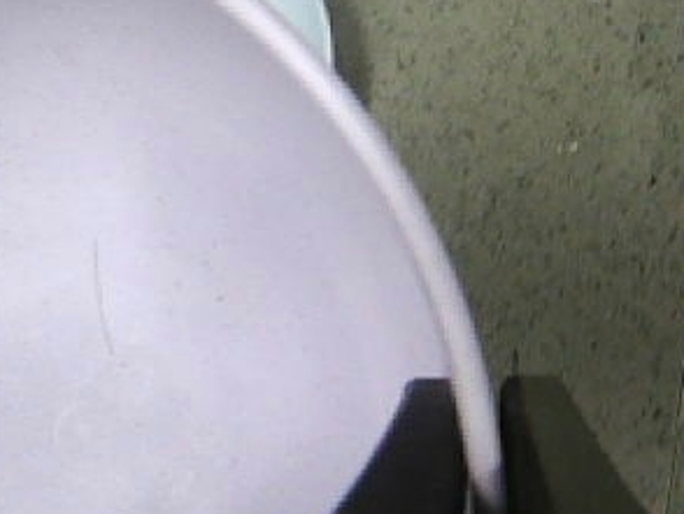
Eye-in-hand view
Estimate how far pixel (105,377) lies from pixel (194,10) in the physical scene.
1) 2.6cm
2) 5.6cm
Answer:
2
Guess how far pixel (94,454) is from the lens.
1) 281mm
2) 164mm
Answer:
2
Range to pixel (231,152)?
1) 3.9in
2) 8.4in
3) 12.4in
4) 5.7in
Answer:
4
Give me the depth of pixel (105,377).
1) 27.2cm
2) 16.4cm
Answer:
2
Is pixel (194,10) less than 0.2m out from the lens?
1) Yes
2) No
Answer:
1
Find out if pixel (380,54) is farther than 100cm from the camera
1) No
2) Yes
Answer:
1
